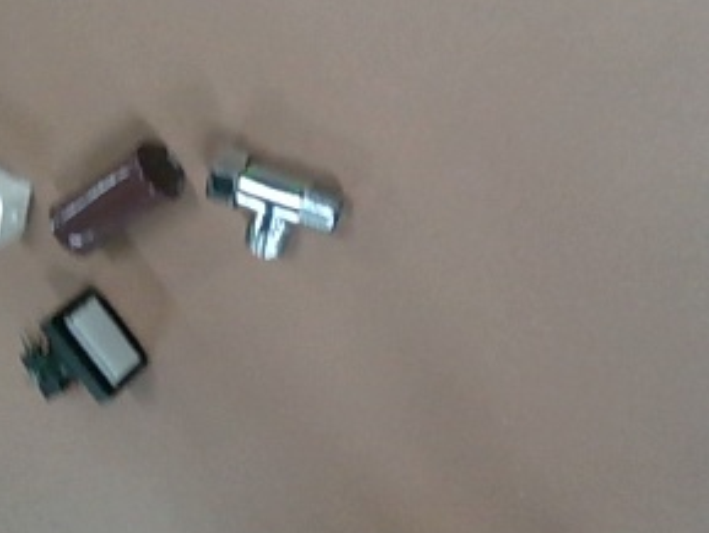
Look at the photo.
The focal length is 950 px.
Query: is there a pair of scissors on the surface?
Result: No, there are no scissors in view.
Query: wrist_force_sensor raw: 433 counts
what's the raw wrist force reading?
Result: The wrist force sensor reads 433 counts.
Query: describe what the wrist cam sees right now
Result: A few small parts are spread over the left side of a plain brownish surface: a dark maroon cylinder, a shiny T-shaped metal piece, and a dark part with a pale rectangular face. A whitish object is cut off at the left edge. The right side is empty and the image is a bit blurry.
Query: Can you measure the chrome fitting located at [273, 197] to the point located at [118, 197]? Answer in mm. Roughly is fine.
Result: approx 71 mm
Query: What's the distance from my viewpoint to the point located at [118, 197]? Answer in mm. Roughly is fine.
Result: Its depth is about 425 mm.
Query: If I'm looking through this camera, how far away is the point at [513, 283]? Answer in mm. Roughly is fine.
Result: It's about 418 mm away.
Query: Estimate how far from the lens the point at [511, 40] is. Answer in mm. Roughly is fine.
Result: Maybe 376 mm.
